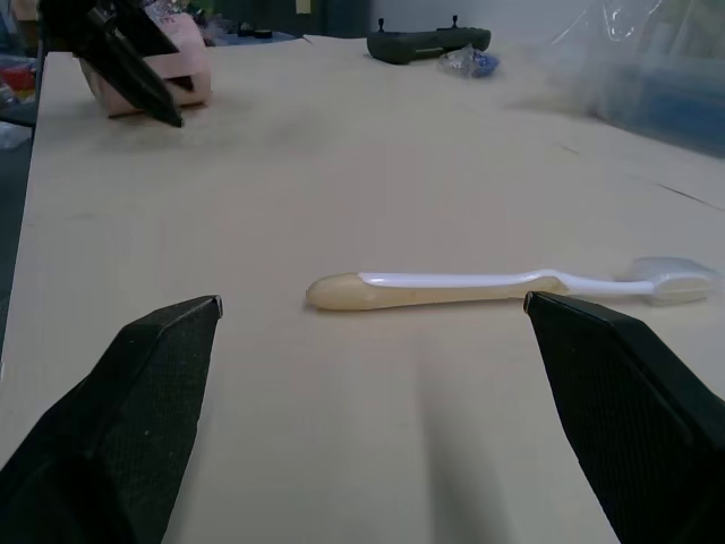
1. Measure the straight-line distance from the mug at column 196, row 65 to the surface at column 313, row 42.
448 millimeters
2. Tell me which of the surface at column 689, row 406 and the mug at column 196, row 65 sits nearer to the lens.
The surface at column 689, row 406
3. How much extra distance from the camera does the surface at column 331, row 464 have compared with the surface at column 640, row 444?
69 millimeters
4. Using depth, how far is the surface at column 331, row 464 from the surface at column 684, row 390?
98 millimeters
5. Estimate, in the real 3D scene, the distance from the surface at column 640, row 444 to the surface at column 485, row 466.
76 millimeters
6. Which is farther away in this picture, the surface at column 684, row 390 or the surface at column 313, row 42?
The surface at column 313, row 42
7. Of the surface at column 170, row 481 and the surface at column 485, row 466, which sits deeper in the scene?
The surface at column 485, row 466
